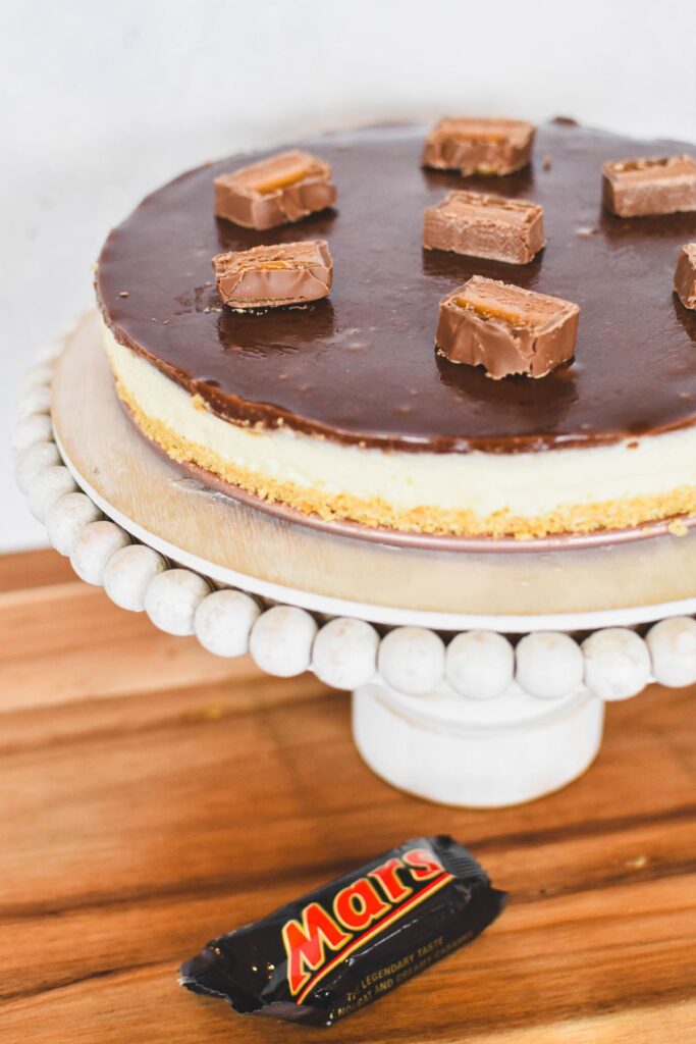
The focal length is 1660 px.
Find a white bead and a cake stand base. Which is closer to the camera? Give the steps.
White bead: at (479, 664), depth ≈ 44.7 cm
Cake stand base: at (476, 742), depth ≈ 56.5 cm
Depths: 44.7 < 56.5
Closer: white bead
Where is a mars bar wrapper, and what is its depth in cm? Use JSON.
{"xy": [352, 937], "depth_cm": 50.0}
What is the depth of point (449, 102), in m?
0.678
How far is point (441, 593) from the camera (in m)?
0.464
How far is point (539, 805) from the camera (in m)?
0.580
